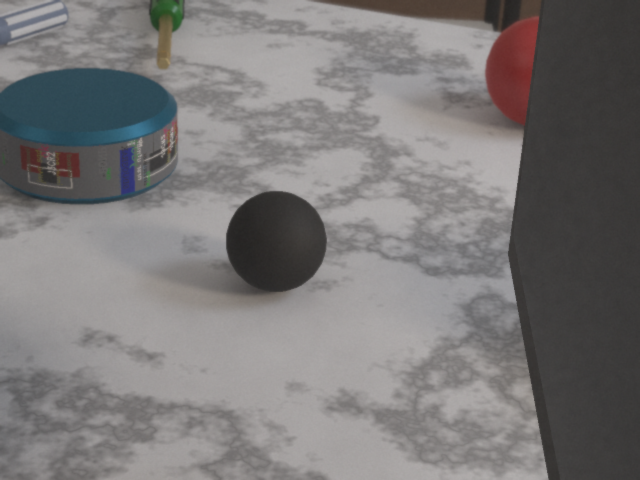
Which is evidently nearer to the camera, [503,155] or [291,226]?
[291,226]

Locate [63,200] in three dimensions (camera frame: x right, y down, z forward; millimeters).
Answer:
(-113, -17, 560)

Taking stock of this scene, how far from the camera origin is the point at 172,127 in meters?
0.578

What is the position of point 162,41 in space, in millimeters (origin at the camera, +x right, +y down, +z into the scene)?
(-88, -111, 713)

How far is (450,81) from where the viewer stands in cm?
71.7

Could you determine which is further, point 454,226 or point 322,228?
point 454,226

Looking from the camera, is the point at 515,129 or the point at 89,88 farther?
the point at 515,129

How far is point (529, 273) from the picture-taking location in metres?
0.329

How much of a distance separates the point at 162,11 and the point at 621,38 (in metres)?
0.549

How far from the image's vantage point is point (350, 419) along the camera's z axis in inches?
17.10

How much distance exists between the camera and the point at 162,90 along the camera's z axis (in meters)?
0.594

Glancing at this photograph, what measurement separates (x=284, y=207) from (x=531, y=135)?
16.3cm

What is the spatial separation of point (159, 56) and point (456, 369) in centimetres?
30.6

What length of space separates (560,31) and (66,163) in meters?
0.299

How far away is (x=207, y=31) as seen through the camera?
77.2cm

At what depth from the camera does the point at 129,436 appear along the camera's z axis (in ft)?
1.380

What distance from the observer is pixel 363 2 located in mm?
3081

